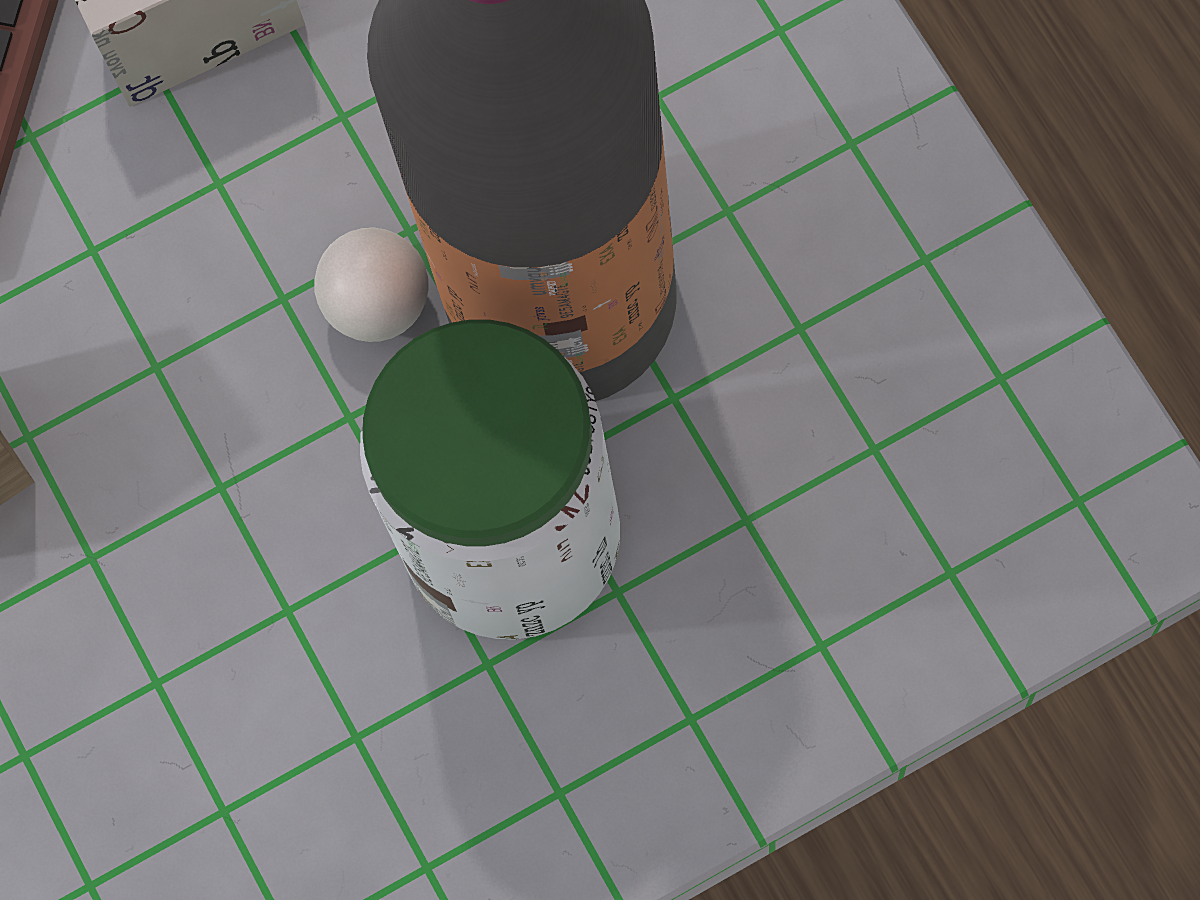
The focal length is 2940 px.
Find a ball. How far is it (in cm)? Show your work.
Position in the image: (371, 284)
Edge pixels: (320, 259), (421, 309)
Size in the image = sqrt((421 - 320)**2 + (309 - 259)**2) = 113 px
Real size ~ 4.2 cm
Depth = focal length * real size / size in the image = 2940 * 4.2 / 113 = 109.3 cm
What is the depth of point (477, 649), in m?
1.086
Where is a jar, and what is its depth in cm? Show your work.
Position in the image: (492, 477)
Edge pixels: (388, 530), (601, 426)
Size in the image = sqrt((601 - 388)**2 + (530 - 426)**2) = 237 px
Real size ~ 7.8 cm
Depth = focal length * real size / size in the image = 2940 * 7.8 / 237 = 96.8 cm
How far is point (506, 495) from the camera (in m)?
0.953
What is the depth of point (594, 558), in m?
1.038
